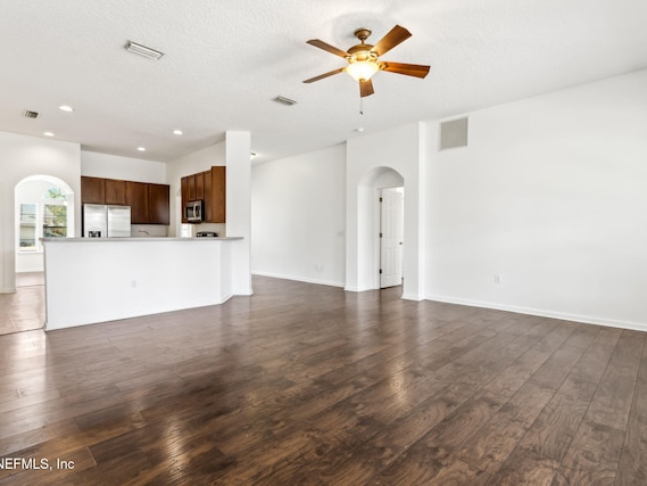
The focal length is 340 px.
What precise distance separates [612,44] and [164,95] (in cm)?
532

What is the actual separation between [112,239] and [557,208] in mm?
6092

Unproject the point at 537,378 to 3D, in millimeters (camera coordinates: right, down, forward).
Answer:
(1758, 1116, 2833)

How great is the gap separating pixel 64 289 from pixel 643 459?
214 inches

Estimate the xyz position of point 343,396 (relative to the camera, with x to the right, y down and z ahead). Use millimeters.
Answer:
(145, 1117, 2452)

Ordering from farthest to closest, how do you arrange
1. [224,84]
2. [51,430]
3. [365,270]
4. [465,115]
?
[365,270], [465,115], [224,84], [51,430]

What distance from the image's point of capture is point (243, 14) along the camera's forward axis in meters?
2.93

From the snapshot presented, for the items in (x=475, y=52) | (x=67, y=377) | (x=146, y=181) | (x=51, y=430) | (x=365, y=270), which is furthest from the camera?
(x=146, y=181)

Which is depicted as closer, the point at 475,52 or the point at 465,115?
the point at 475,52

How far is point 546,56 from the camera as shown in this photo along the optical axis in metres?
3.78

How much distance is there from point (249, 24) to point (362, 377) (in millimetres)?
3291

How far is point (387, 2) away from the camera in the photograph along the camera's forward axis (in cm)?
283

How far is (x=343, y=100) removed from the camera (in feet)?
16.1

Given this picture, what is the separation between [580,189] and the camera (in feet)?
15.1

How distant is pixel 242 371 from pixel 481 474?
1.89 metres

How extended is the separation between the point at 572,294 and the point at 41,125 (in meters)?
9.01

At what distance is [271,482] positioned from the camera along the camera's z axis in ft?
5.19

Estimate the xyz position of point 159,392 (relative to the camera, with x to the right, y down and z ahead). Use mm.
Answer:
(-1230, 1115, 2476)

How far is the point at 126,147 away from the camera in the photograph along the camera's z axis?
292 inches

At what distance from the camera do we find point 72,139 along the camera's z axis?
6754 mm

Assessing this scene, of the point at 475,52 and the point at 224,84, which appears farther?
the point at 224,84

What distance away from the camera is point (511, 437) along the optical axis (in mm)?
2007

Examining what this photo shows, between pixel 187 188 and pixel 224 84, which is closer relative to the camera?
pixel 224 84
